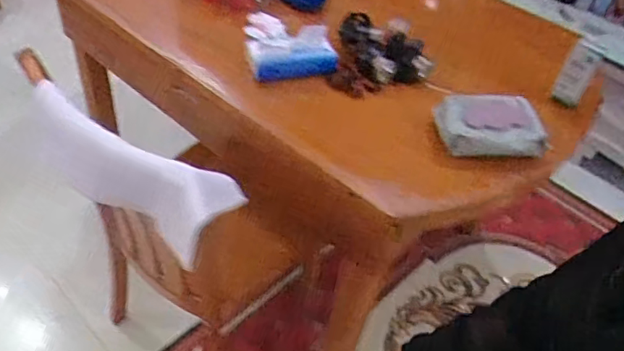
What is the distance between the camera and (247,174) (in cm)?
114.2

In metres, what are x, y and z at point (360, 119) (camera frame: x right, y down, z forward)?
(0.093, -0.111, 1.087)

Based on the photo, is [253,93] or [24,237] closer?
[253,93]

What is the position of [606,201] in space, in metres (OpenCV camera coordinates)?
(0.895, 0.078, 1.753)

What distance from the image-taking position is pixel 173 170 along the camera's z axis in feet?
2.404

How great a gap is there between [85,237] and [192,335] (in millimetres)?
401

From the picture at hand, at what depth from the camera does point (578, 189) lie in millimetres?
1778

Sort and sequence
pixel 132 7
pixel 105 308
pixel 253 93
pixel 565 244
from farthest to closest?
1. pixel 565 244
2. pixel 105 308
3. pixel 132 7
4. pixel 253 93

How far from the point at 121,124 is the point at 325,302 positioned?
80.9 cm

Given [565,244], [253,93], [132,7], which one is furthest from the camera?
[565,244]

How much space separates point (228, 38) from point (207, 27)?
57mm

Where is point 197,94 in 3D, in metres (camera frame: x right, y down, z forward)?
(-0.237, -0.168, 1.126)

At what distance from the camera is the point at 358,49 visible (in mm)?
1125

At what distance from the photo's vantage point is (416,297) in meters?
1.576

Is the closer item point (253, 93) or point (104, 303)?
point (253, 93)

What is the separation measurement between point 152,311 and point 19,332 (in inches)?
13.18

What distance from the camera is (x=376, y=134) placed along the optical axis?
3.605 ft

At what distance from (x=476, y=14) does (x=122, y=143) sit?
108.0 cm

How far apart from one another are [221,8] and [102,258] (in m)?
0.760

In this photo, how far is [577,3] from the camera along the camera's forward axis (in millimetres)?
1866

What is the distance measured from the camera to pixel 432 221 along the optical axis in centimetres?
96.1

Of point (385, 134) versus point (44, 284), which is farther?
point (44, 284)

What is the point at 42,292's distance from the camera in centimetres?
142.1
